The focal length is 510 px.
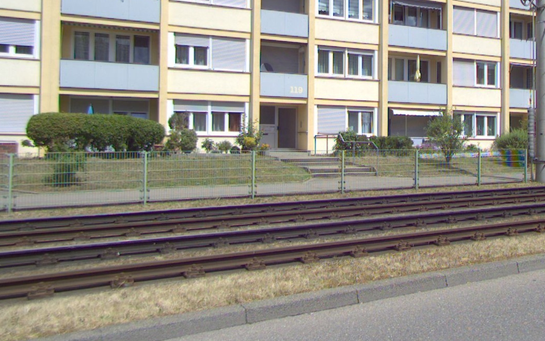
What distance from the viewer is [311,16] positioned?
22571mm

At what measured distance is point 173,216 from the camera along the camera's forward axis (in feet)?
34.8

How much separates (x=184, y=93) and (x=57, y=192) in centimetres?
920

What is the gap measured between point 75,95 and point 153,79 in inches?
121

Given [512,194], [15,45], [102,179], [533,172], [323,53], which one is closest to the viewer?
[512,194]

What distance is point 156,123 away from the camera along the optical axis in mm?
19365

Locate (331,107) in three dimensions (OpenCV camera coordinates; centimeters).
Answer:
(271, -280, 2346)

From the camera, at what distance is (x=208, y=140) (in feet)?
68.0

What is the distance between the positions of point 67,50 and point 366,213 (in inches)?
608

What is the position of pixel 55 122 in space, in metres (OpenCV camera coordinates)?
(-6.99, -1.57, 17.99)

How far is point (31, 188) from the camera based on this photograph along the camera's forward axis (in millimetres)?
13579

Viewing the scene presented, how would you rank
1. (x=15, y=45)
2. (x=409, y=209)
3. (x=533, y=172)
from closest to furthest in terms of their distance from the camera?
(x=409, y=209) → (x=533, y=172) → (x=15, y=45)

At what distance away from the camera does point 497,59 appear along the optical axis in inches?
1023

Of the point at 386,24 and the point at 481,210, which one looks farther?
the point at 386,24

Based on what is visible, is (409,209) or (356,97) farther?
(356,97)

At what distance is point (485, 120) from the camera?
1042 inches

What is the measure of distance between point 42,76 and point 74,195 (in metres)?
8.96

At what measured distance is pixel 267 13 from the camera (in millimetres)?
22058

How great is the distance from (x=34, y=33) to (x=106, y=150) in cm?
522

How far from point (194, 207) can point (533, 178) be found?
11.8 meters

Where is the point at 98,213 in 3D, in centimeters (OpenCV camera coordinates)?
(-319, 75, 1030)

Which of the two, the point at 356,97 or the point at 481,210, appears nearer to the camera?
the point at 481,210

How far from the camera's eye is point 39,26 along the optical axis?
64.6 ft
